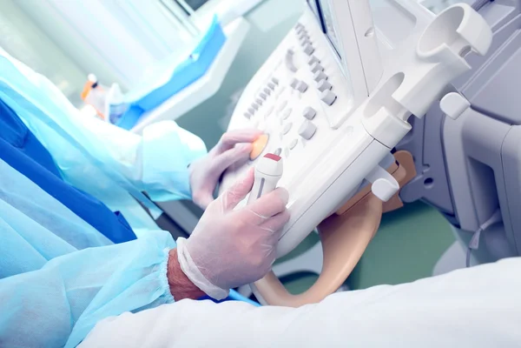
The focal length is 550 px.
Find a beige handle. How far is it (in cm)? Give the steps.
Location: (340, 242)
Edge pixels: (281, 304), (413, 163)
Size in the image = sqrt((413 - 281)^2 + (304 - 163)^2) = 193 px
Real size: about 24.5 cm
Distance = focal length * real size / size in the image = 550 * 24.5 / 193 = 69.8 cm
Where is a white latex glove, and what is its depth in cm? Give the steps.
Location: (234, 240)
Edge pixels: (194, 284), (280, 188)
Size in the image = sqrt((280 - 194)^2 + (284 - 188)^2) = 129 px
Real size: about 14.9 cm
Distance = focal length * real size / size in the image = 550 * 14.9 / 129 = 63.5 cm
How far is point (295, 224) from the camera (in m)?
0.638
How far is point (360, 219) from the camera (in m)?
0.700
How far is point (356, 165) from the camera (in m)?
0.602
